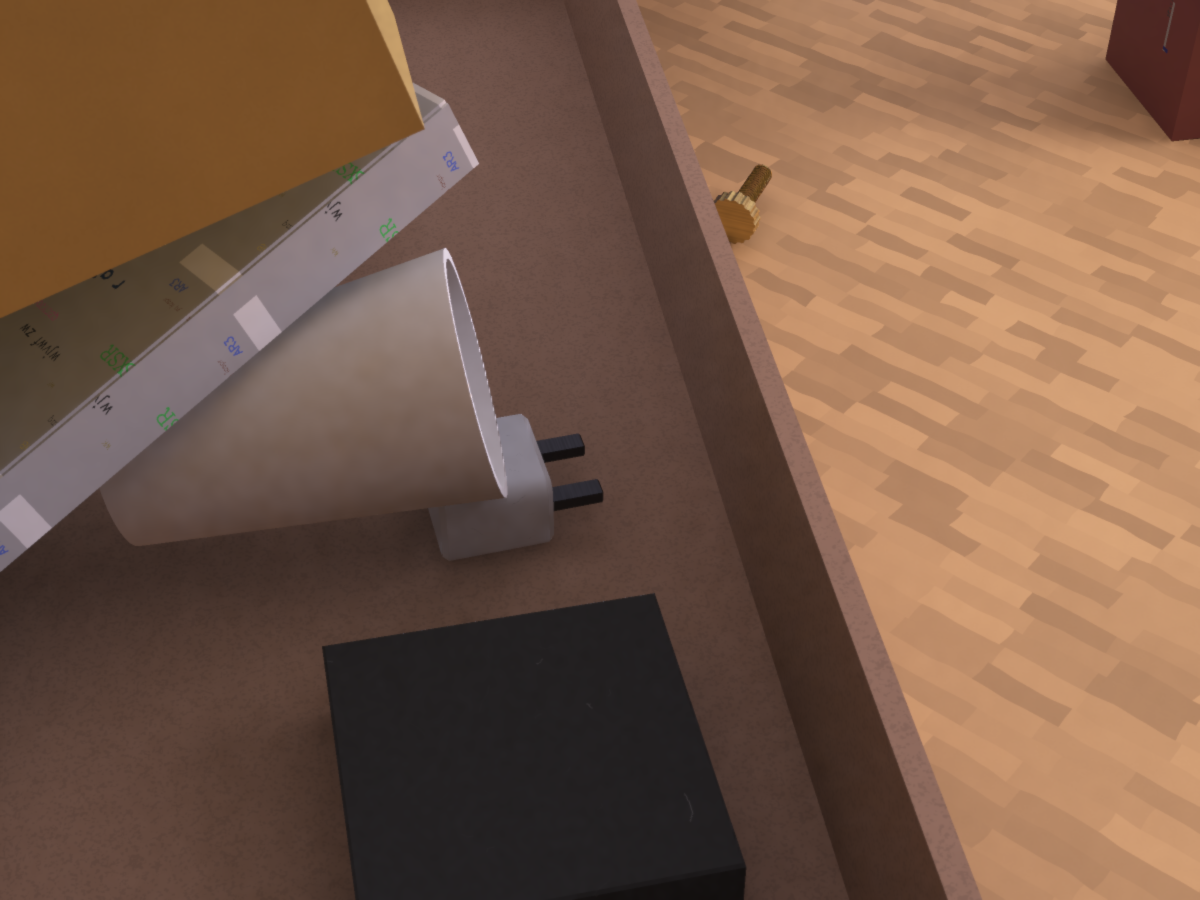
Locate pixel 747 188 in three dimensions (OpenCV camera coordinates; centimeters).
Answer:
(5.5, -9.8, 66.3)

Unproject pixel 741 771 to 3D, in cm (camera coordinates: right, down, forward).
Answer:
(3.8, 8.5, 46.9)

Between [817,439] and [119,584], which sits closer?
[119,584]

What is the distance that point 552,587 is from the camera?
0.52 metres

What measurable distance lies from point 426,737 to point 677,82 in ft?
1.28

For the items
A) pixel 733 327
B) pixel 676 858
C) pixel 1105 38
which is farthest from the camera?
pixel 1105 38

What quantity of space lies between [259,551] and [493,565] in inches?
2.80

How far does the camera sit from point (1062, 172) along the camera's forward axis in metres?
0.69

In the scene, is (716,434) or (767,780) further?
(716,434)

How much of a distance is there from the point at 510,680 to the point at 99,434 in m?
0.12

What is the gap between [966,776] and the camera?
0.47m

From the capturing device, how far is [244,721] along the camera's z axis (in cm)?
48.3

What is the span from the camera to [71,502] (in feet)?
1.49

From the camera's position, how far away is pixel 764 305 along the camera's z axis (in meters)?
0.63

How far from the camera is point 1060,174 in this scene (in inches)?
27.33

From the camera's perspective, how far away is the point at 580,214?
26.35 inches

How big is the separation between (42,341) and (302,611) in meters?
0.11
